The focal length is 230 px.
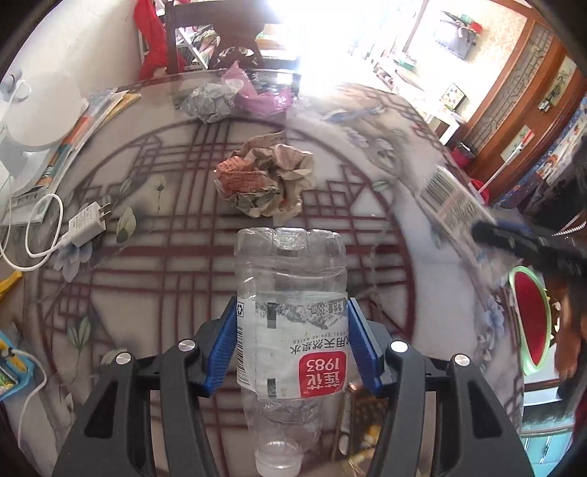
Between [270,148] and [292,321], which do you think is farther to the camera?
[270,148]

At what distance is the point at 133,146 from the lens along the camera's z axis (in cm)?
23.1

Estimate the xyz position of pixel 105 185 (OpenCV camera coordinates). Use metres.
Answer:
(-0.232, -0.076, 0.197)

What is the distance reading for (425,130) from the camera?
387mm

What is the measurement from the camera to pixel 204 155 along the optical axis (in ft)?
0.781

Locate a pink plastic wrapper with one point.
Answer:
(254, 95)

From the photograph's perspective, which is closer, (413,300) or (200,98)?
(413,300)

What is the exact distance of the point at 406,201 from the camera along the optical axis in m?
0.259

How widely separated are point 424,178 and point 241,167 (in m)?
0.278

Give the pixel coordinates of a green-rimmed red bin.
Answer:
(530, 323)

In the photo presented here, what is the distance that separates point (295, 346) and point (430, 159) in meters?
0.393

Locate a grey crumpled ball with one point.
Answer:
(207, 101)

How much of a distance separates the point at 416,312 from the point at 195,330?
0.660 feet

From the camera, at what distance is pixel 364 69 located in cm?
272.8

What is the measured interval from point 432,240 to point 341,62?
3962mm

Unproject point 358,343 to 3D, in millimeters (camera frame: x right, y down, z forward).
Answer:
(28, 42, 90)

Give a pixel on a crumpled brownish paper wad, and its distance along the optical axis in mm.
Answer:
[266,180], 173 mm

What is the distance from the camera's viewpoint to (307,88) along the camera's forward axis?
1.202ft

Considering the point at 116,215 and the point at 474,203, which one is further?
the point at 116,215

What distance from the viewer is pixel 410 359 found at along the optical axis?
2.61 inches

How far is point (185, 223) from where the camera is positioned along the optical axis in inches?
7.67

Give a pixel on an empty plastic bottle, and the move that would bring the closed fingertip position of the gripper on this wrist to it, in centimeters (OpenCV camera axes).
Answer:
(290,312), offset (-0.1, -0.6, -3.4)

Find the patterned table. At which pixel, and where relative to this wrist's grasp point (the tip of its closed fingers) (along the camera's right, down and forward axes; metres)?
[367, 257], offset (0.072, -0.025, 0.081)
